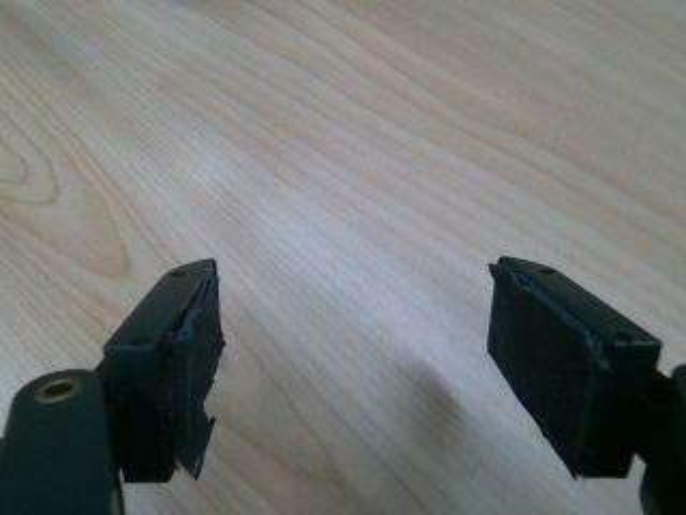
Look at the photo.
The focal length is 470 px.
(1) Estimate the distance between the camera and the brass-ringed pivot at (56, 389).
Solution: 6.1 centimetres
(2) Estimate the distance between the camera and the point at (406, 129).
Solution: 16.7 centimetres
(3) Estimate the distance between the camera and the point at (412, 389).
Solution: 12.0 centimetres
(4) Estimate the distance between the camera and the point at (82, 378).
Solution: 6.2 centimetres
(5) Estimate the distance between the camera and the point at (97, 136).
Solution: 15.4 centimetres
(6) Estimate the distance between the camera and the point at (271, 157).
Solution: 15.5 centimetres
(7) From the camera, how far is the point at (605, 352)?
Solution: 6.7 centimetres
